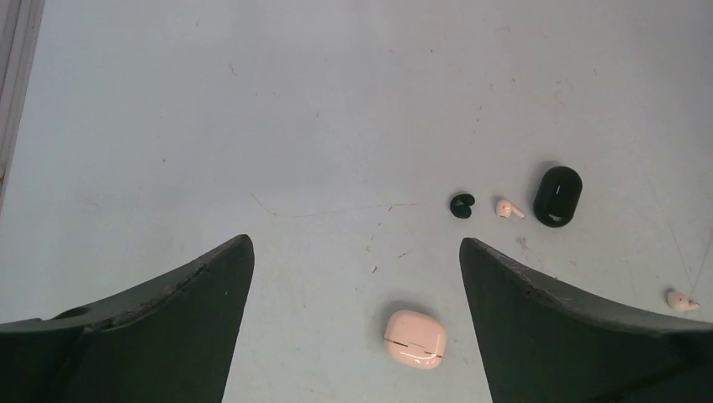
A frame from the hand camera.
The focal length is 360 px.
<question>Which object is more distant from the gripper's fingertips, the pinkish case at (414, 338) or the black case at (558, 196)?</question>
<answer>The black case</answer>
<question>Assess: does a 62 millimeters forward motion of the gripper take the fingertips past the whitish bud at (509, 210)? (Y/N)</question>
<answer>N</answer>
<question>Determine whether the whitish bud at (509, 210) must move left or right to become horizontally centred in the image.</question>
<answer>Left</answer>
